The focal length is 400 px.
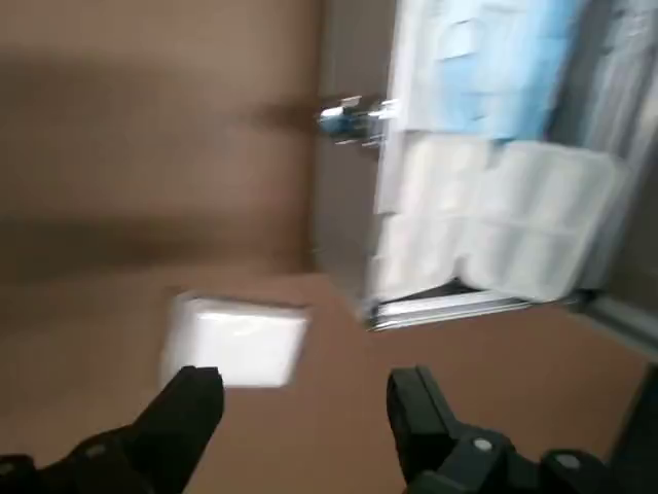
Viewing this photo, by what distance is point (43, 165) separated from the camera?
10.00 inches

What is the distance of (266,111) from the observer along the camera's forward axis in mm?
293

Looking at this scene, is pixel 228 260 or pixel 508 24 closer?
pixel 508 24

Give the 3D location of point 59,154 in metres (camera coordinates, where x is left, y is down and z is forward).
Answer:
(0.177, -0.062, 0.255)

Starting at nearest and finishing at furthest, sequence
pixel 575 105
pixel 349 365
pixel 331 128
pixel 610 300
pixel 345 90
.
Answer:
pixel 331 128 < pixel 345 90 < pixel 575 105 < pixel 610 300 < pixel 349 365

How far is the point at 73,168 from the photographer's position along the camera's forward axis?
261 mm

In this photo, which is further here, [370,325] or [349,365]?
[349,365]

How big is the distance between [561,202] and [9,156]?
13.88 inches

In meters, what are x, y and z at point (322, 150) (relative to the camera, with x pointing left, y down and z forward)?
(0.007, -0.073, 0.289)

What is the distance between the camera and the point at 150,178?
280 mm

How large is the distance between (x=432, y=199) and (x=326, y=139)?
89mm

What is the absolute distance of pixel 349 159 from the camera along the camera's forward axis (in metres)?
0.24

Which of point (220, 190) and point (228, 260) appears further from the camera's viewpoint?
point (228, 260)

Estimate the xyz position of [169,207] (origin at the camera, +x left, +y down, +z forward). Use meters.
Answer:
(0.120, -0.032, 0.292)

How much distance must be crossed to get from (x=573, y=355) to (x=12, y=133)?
2.218 ft

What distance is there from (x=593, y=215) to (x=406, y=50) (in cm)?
16.4

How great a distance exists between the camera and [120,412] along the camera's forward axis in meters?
0.34

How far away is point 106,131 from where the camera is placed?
10.24 inches

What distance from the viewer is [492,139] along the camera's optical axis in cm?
26.3

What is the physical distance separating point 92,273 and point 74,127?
0.337ft

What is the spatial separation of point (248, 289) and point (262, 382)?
0.280 ft

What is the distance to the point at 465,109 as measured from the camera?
248mm

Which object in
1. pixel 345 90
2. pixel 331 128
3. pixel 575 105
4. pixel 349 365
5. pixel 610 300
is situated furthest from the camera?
pixel 349 365
